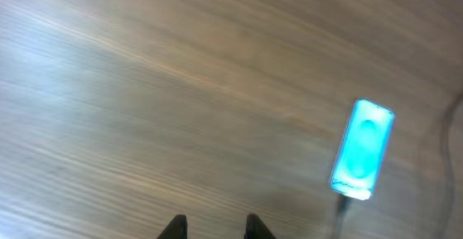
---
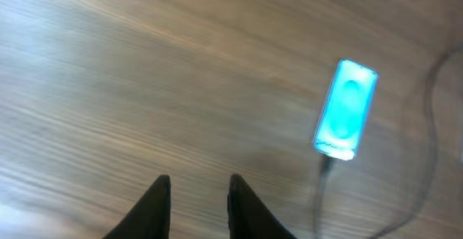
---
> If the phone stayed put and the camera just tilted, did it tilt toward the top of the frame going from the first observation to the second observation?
no
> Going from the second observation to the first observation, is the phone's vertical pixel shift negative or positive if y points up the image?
negative
